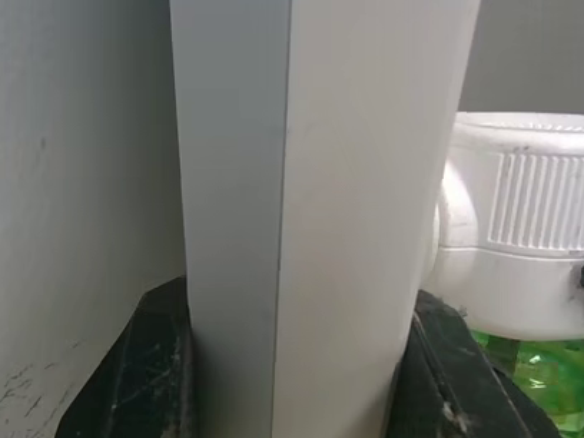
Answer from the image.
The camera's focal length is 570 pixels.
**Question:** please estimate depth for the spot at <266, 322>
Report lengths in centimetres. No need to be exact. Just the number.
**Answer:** 6

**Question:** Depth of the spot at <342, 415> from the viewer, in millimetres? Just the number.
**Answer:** 73

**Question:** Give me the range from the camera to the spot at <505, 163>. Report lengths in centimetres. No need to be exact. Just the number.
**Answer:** 10

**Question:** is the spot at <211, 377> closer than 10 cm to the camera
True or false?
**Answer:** True.

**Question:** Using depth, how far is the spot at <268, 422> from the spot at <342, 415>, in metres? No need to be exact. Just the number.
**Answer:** 0.01

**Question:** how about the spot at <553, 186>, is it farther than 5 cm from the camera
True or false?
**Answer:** True.

